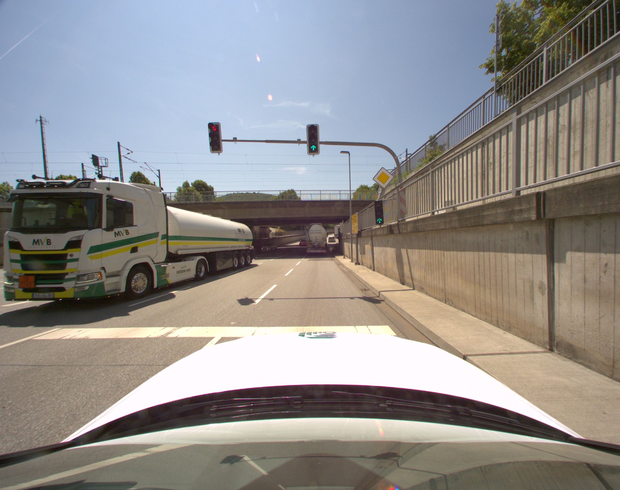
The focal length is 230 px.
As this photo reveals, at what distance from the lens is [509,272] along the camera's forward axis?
3411mm

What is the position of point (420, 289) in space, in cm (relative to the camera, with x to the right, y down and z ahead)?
(301, 129, 658)

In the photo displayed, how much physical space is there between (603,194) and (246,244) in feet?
55.5

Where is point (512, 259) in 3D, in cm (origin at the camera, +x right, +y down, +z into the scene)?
(287, 23, 335)

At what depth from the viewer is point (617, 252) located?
2.19m

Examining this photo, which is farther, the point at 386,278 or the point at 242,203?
the point at 242,203

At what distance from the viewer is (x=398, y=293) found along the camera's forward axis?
647 cm

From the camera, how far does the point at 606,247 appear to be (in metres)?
2.28

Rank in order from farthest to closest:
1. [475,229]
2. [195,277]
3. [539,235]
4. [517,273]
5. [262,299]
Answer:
[195,277]
[262,299]
[475,229]
[517,273]
[539,235]

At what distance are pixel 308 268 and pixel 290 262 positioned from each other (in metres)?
5.52

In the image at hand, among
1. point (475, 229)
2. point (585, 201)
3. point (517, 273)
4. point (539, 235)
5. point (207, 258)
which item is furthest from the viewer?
point (207, 258)

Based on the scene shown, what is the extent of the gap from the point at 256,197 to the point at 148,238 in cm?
1985

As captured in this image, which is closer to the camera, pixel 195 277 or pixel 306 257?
pixel 195 277

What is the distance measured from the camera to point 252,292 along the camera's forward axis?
7843mm

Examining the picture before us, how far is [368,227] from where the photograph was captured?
13002 mm

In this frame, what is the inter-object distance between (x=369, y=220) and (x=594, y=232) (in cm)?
1056

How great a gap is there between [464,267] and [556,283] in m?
1.71

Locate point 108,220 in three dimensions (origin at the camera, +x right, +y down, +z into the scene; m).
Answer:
(-7.37, -0.82, 8.31)

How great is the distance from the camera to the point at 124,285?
6.47 m

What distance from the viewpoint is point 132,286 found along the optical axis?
688cm

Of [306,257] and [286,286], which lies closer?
[286,286]

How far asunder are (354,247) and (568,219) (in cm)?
1577

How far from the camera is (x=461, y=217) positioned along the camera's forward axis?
4305 millimetres
